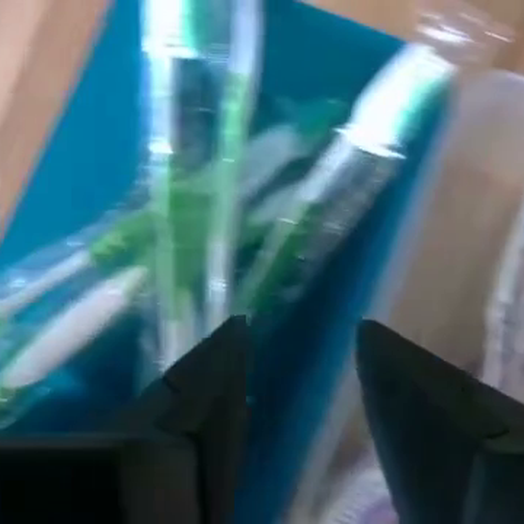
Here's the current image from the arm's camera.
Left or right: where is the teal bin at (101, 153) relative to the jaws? left
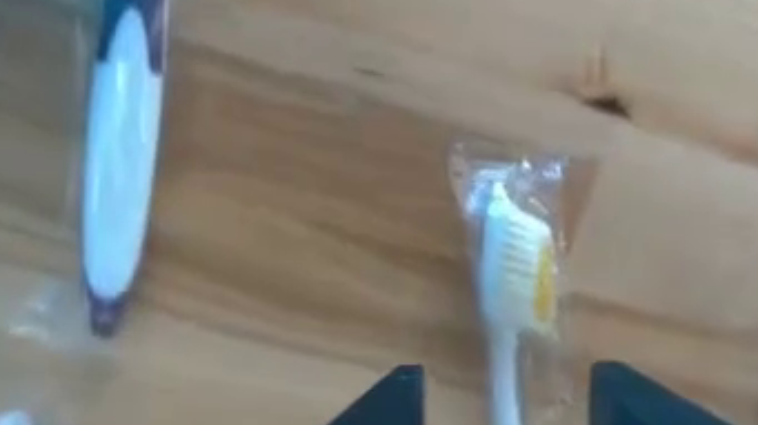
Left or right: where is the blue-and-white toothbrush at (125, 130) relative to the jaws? left
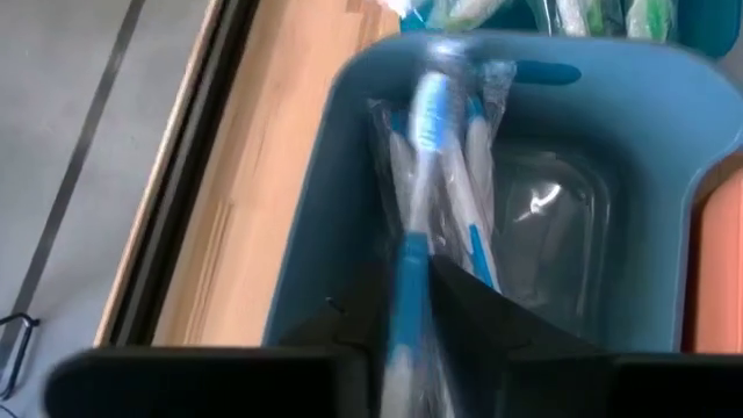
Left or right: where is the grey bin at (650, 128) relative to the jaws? right
